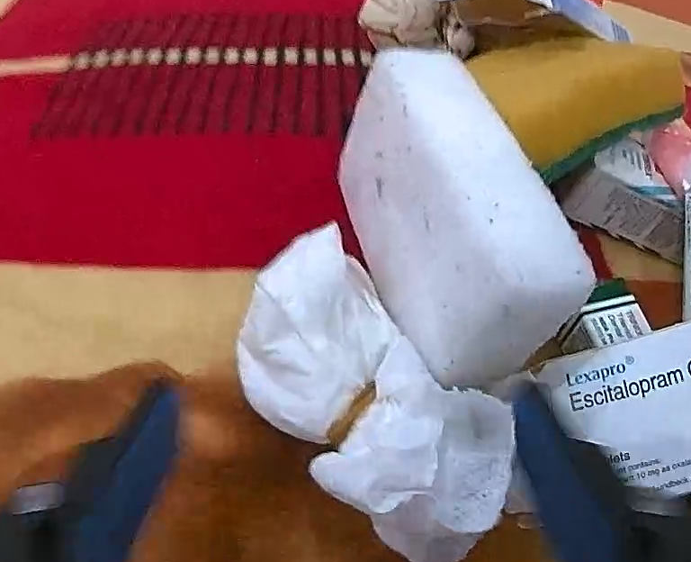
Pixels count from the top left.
Query: Need the closer of the spot at pixel (328, 433) and the spot at pixel (624, 60) to the camera.
Result: the spot at pixel (328, 433)
Query: The spot at pixel (460, 350) and the spot at pixel (384, 24): which is further from the camera?
Result: the spot at pixel (384, 24)
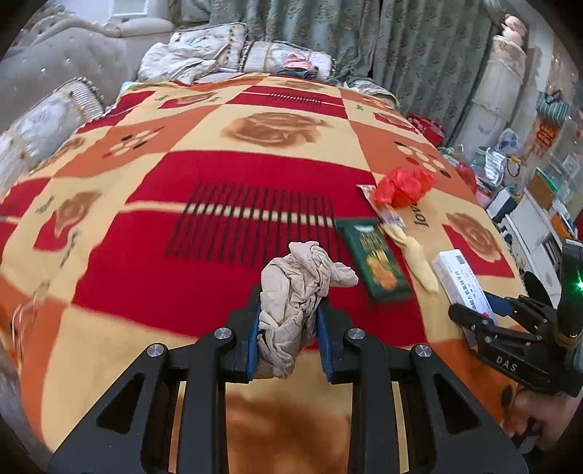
Query: Need the closer of the spot at pixel (470, 181) and the spot at pixel (469, 330) to the camera.
Result: the spot at pixel (469, 330)
Query: The spot at pixel (273, 69) and the spot at pixel (471, 311): which is further from the camera?
Result: the spot at pixel (273, 69)
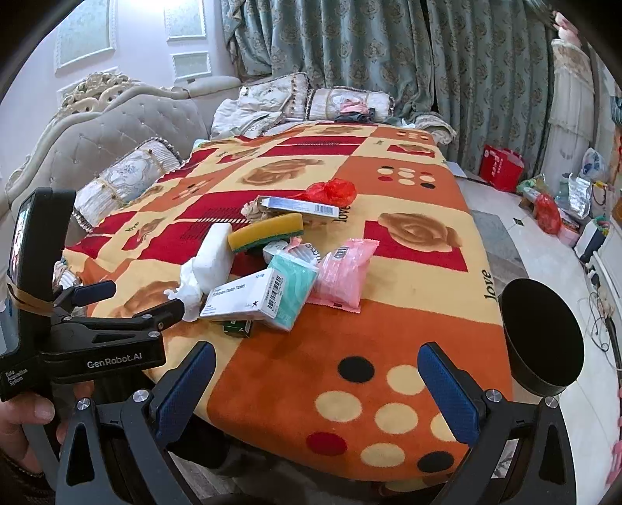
Query: Need the closer of the spot at pixel (171, 119) and the spot at pixel (416, 380) to the camera.
Result: the spot at pixel (416, 380)
Query: The spot at pixel (445, 136) and the spot at pixel (342, 314): which is further from the camera?
Result: the spot at pixel (445, 136)
